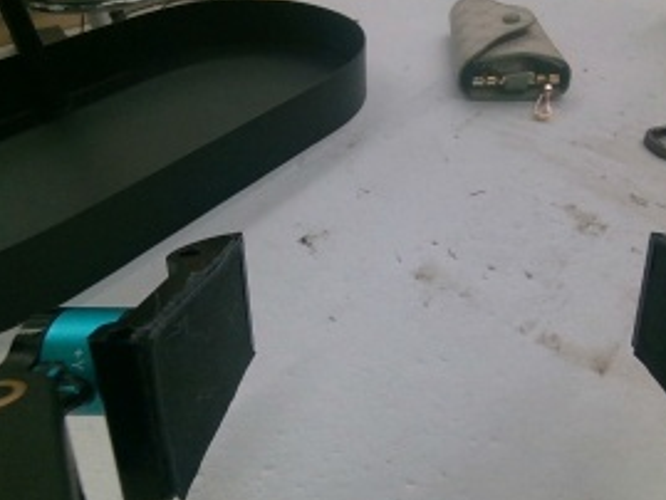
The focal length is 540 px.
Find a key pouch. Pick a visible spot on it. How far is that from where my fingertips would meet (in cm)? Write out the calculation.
Where the fingertips would meet: at (444, 290), depth: about 11.2 cm
Key pouch: at (511, 63), depth: about 29.4 cm
Ahead = object depth - fingertip depth = 29.4 - 11.2 = 18.2 cm
Right of the fingertips: about 5.4 cm
Down from the fingertips: about -11.4 cm
Straight-line distance = sqrt(ahead^2 + right^2 + down^2) = sqrt(18.2^2 + 5.4^2 + (-11.4)^2) = 22.1 cm
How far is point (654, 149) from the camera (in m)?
0.266
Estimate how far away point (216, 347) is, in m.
0.089
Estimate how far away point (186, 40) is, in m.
0.341
